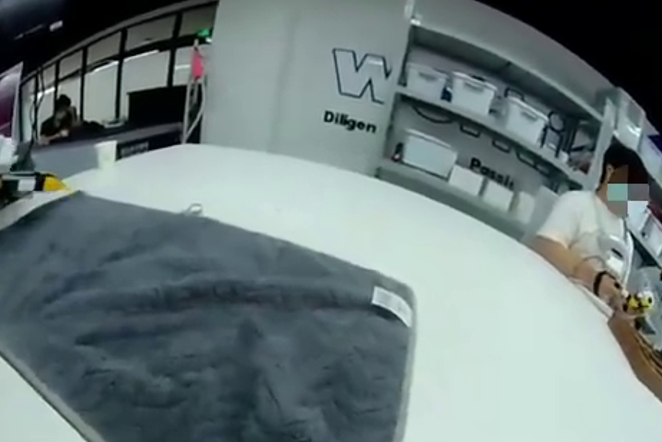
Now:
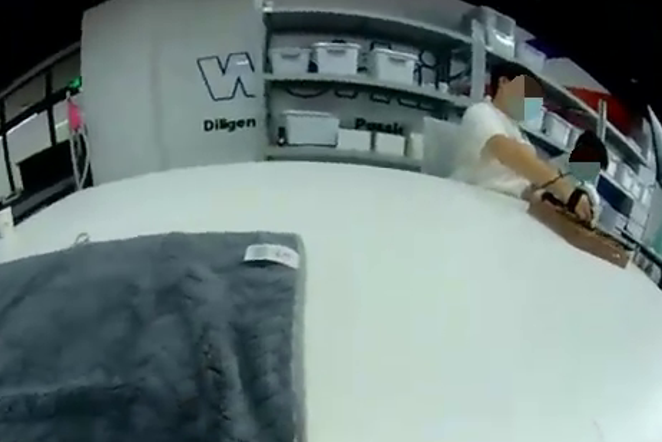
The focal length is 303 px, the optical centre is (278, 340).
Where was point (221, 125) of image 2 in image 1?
[341, 121]
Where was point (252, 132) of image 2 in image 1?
[370, 138]
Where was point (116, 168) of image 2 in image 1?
[227, 130]
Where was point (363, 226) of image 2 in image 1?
[469, 300]
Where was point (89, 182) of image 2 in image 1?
[196, 137]
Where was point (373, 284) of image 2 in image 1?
[468, 378]
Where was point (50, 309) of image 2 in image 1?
[153, 283]
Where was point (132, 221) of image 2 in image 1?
[248, 206]
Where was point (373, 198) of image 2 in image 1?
[480, 266]
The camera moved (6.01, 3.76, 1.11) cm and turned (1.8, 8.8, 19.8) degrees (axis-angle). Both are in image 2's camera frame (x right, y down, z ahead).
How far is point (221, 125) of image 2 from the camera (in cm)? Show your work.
In image 1: (341, 121)
Lens distortion: too large to triangulate
Depth by eye: about 211.3 cm
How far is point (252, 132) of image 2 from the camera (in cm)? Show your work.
In image 1: (370, 138)
Lens distortion: too large to triangulate
Depth by eye: about 214.8 cm
